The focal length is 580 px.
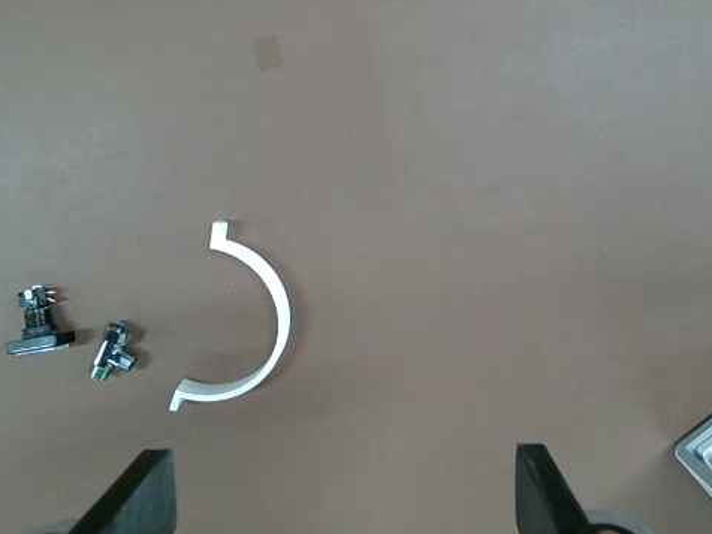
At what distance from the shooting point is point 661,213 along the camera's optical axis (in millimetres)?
542

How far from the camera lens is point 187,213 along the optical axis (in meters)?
0.575

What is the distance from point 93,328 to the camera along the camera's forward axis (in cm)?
60.3

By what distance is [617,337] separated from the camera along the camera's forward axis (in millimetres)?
567

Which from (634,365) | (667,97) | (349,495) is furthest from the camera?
(349,495)

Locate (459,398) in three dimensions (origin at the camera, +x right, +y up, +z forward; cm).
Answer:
(10.6, -13.3, 58.9)

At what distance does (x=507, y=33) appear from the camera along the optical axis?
52.4 centimetres

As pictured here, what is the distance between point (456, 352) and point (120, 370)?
1.126 feet

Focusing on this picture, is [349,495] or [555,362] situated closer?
[555,362]

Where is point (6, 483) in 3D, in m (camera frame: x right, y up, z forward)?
(-0.370, -0.229, 0.639)

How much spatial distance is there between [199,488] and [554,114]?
523 mm

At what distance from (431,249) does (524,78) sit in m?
0.184

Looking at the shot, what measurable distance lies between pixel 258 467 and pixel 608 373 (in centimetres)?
37.1

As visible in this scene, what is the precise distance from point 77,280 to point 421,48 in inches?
16.12

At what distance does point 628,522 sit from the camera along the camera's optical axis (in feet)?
1.968

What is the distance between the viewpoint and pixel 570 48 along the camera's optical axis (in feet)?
1.714

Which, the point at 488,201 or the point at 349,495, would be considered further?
the point at 349,495

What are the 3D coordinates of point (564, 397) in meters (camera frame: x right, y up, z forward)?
(0.211, -0.131, 0.581)

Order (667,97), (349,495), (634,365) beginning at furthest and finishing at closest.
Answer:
(349,495) → (634,365) → (667,97)

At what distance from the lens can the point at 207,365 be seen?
60.1 cm

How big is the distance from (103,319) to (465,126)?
409 mm

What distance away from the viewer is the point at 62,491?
0.637m
